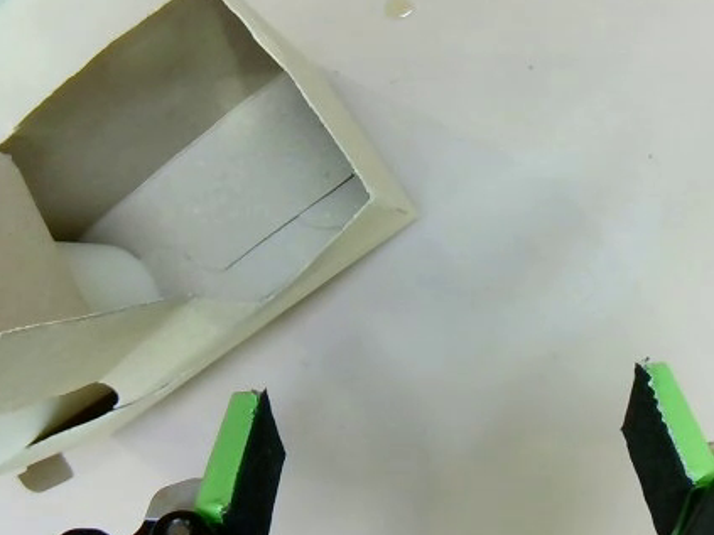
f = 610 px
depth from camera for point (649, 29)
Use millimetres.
218 mm
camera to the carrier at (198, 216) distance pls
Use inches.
10.3 in
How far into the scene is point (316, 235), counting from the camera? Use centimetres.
24.9 cm
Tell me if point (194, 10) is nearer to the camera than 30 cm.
yes
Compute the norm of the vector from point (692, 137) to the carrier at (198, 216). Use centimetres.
21.0 cm
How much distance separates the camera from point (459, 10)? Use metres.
0.237 m
